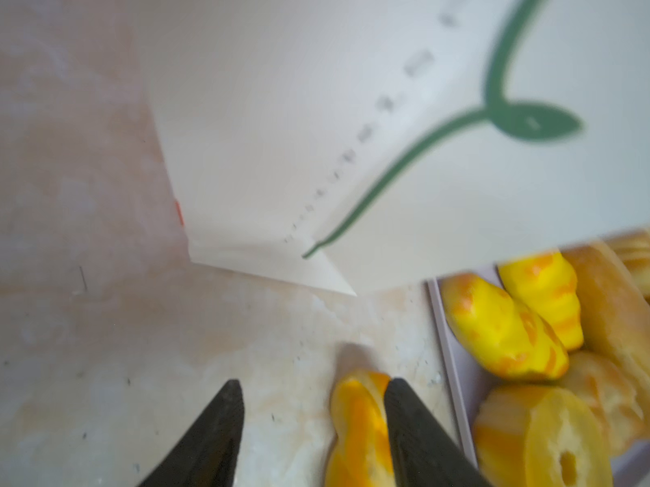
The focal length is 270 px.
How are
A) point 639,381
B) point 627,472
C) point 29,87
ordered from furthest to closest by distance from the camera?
point 627,472 → point 639,381 → point 29,87

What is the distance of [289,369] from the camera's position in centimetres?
17.0

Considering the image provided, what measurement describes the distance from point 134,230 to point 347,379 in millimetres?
150

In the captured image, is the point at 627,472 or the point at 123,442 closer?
the point at 123,442

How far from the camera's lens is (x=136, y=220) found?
6.04 inches

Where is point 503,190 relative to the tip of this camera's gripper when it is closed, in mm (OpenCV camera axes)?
(48, -62, -25)

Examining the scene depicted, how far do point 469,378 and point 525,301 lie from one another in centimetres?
8.2

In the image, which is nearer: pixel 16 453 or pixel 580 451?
pixel 16 453

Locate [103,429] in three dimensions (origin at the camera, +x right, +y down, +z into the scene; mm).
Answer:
(-108, 85, 130)

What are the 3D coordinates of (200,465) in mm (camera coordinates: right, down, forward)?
(-30, 49, 64)

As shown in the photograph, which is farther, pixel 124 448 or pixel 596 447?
pixel 596 447

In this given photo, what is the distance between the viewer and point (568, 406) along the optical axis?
196 mm

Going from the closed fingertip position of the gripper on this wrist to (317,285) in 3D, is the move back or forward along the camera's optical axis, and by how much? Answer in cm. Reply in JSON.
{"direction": "forward", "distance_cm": 8.9}

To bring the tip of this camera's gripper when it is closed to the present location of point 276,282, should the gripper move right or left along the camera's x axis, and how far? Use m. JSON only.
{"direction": "left", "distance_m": 0.028}

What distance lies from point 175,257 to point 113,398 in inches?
2.83

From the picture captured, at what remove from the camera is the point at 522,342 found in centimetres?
20.3

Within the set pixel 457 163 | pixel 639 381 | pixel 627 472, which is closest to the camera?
pixel 457 163

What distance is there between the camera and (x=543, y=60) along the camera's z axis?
4.7cm

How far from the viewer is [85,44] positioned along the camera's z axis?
6.31 inches

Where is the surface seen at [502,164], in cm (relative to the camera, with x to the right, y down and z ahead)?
(4.0, -1.7, 6.4)

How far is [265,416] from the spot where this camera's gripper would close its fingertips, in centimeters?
8.4

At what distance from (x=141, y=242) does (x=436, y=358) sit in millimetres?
221

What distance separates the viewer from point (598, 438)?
200 millimetres

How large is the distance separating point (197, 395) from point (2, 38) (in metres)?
0.21

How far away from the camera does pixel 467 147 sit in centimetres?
6.3

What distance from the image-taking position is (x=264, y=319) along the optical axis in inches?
6.72
